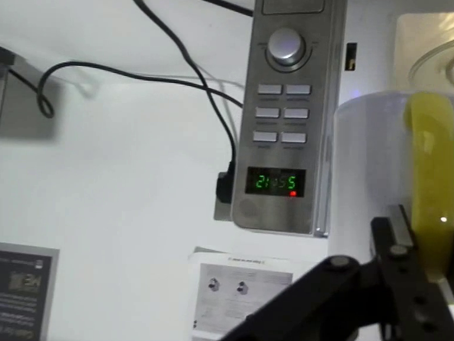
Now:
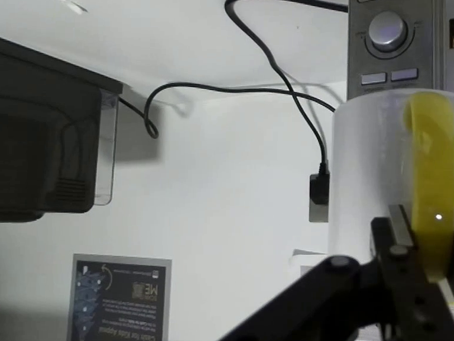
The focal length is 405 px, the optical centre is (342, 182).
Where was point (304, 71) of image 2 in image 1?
[217, 69]
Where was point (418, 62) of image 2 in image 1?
[312, 80]
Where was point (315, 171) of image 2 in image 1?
[224, 170]
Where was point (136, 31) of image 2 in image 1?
[30, 2]
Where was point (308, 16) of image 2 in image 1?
[221, 16]
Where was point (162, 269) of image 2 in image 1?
[47, 258]
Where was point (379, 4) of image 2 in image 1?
[282, 19]
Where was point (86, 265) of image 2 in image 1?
out of view
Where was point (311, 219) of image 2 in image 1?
[216, 217]
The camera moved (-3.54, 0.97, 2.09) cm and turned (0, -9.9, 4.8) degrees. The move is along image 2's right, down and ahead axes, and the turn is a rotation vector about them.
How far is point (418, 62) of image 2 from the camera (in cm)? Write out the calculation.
In image 1: (312, 80)
Lens distortion: small
Corrected for the turn = (312, 80) rotated by (0, 9.9, -4.8) degrees = (374, 80)
Shift in x = 374 − 418 = -44 px
Pixels from centre = 374 − 342 = 32 px
Depth = (focal length × move right − pixels from centre × move ahead) / shift = (405 × (-3.54) − 32 × 2.09) / (-44) = (-1433.7 − 66.88) / (-44) = -1500.58 / (-44) = 34.1 cm
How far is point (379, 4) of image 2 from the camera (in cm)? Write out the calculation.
In image 1: (282, 19)
Lens distortion: small
Corrected for the turn = (282, 19) rotated by (0, 9.9, -4.8) degrees = (339, 24)
Shift in x = 339 − 379 = -40 px
Pixels from centre = 339 − 342 = -3 px
Depth = (focal length × move right − pixels from centre × move ahead) / shift = (405 × (-3.54) − (-3) × 2.09) / (-40) = (-1433.7 − (-6.27)) / (-40) = -1427.43 / (-40) = 35.7 cm
